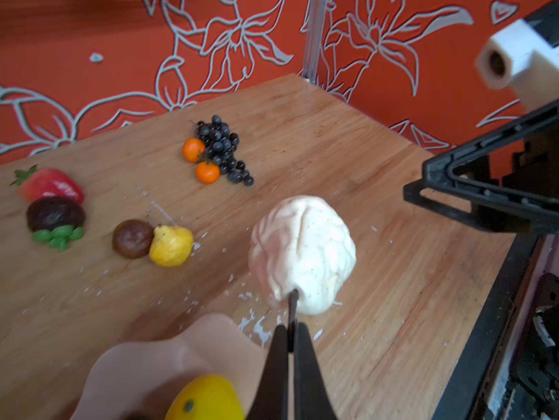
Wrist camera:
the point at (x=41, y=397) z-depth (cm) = 26.1
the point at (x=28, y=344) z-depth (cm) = 28.8
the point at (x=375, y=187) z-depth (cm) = 47.2
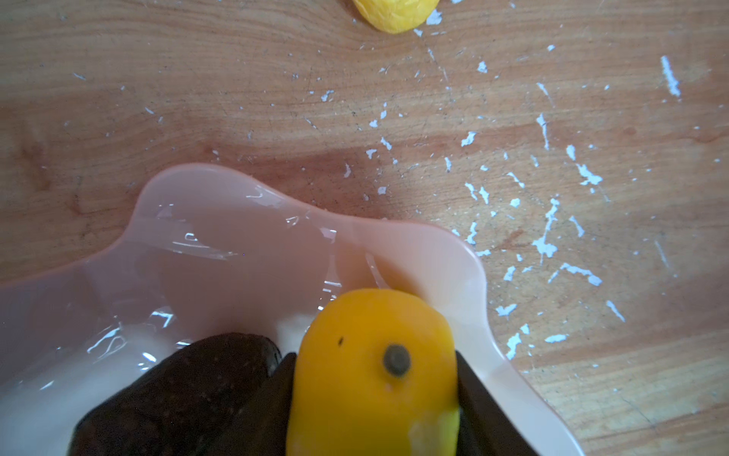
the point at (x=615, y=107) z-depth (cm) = 17.7
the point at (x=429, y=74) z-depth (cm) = 16.4
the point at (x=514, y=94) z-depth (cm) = 16.9
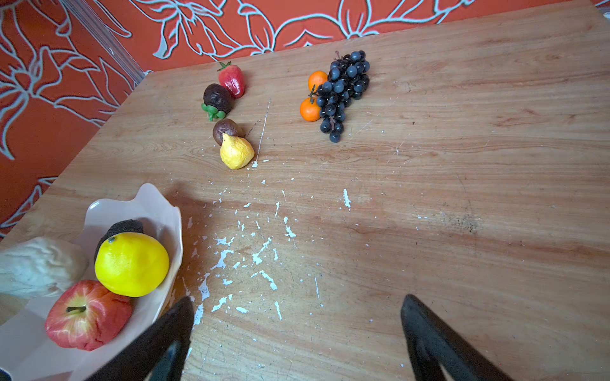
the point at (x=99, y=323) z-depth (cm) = 24.2
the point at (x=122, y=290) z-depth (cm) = 25.2
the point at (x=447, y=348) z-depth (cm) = 6.7
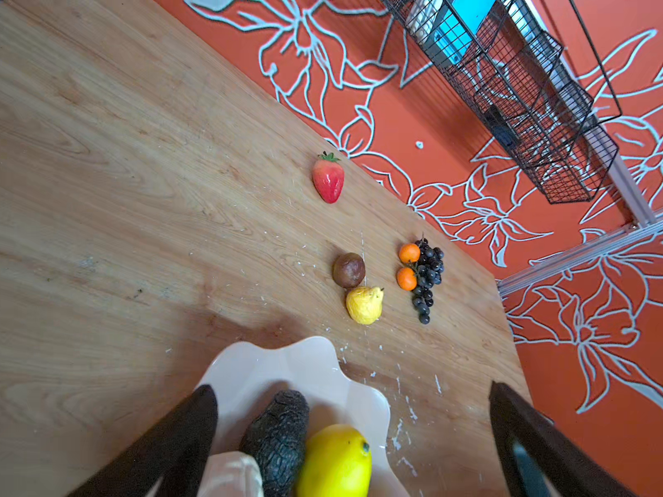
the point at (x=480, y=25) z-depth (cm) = 34.7
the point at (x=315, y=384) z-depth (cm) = 31.3
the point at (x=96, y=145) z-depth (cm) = 32.6
